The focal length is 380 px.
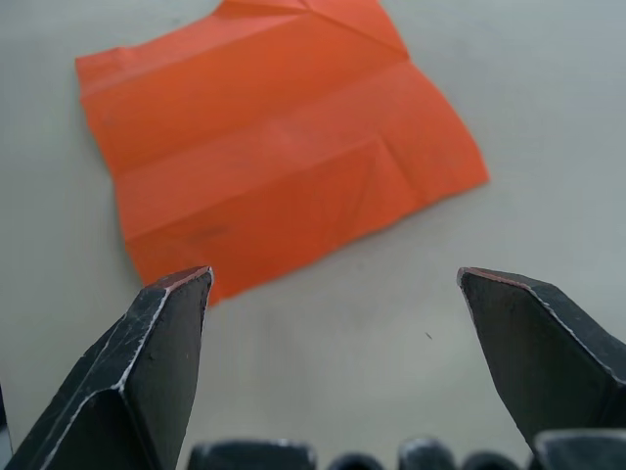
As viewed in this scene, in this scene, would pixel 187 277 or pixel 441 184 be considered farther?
pixel 441 184

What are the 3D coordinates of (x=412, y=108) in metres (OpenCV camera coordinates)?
(0.046, -0.058, 0.179)

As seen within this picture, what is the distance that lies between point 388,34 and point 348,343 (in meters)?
0.155

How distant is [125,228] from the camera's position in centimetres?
15.4

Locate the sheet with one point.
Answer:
(275, 138)

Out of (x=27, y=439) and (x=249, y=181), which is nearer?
(x=27, y=439)

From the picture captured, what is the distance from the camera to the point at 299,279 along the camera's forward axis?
151 millimetres

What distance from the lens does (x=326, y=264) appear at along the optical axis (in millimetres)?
154

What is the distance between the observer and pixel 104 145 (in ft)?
0.566

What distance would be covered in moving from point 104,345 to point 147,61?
0.168 meters

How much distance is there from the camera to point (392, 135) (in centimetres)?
17.3

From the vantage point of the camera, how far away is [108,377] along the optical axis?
0.057 m

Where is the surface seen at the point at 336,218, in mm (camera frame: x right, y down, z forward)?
(10, -6, 159)

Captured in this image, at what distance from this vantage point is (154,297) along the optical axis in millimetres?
73

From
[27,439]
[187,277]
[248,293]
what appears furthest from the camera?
[248,293]

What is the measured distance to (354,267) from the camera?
15.3cm
